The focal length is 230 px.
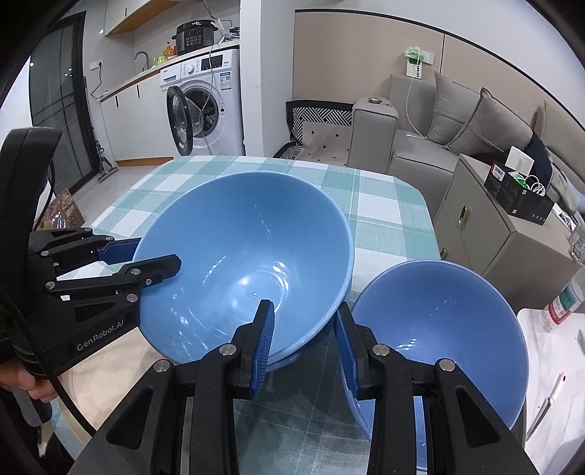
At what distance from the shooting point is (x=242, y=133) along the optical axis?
1.193 meters

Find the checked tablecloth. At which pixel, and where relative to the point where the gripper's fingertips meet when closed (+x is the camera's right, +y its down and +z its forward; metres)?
[384, 227], offset (0.127, -0.076, 0.205)

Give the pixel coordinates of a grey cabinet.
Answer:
(486, 227)

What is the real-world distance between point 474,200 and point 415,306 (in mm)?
507

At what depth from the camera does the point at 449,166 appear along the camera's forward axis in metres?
0.813

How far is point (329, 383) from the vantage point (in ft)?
0.588

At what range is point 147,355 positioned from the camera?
0.575 ft

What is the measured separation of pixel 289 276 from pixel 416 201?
12.93 inches

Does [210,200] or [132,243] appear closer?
[132,243]

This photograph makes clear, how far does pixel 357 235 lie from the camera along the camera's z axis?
1.046 feet

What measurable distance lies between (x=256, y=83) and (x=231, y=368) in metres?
1.311

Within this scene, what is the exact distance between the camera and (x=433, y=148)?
0.953m

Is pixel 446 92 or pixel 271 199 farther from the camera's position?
pixel 446 92

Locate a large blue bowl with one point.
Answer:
(249, 263)

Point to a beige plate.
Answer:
[110,380]

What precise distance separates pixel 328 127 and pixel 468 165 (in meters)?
1.250

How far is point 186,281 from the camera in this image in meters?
0.181

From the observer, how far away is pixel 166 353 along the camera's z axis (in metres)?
0.103

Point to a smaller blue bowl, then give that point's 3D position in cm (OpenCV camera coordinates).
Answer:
(439, 336), at (13.3, 8.2, 17.8)

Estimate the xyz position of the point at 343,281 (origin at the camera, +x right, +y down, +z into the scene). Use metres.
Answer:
(0.023, 0.016, 0.124)

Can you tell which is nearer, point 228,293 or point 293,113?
point 228,293

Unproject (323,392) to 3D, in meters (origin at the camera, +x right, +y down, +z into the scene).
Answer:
(0.019, 0.127, 0.173)
